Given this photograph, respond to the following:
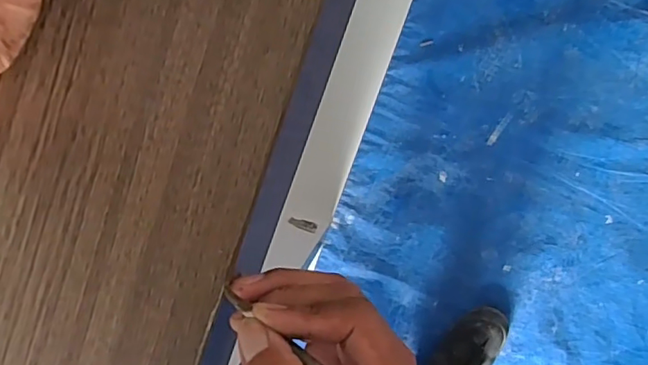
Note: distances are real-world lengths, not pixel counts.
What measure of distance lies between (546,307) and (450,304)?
0.195 m

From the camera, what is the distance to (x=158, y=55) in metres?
0.266

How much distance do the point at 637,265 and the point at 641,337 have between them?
0.154 metres

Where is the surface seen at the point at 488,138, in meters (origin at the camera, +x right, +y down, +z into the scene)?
(0.319, -0.085, 0.993)

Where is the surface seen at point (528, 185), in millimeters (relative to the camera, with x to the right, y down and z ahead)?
(402, 6, 990)

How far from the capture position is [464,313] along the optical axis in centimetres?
102.4

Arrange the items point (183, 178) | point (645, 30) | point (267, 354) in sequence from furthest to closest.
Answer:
1. point (645, 30)
2. point (183, 178)
3. point (267, 354)

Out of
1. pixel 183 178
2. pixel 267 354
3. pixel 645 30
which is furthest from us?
pixel 645 30

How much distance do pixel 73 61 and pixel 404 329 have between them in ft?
2.965

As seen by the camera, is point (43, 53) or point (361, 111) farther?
point (361, 111)

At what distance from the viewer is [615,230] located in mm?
972

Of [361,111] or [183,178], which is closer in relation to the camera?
[183,178]

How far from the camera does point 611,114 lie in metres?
0.952

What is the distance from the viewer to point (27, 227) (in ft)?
0.937

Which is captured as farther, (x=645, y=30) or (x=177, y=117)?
(x=645, y=30)

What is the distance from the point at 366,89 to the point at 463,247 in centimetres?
35.1

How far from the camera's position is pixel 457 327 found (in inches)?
40.07

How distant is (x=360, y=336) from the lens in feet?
0.806

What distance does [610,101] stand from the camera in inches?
37.42

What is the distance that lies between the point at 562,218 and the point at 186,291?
88.7 cm

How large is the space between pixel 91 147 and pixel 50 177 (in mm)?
24

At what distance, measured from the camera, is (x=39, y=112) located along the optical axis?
278 mm

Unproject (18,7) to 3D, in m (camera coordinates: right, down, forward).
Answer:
(-0.115, -0.067, 0.242)
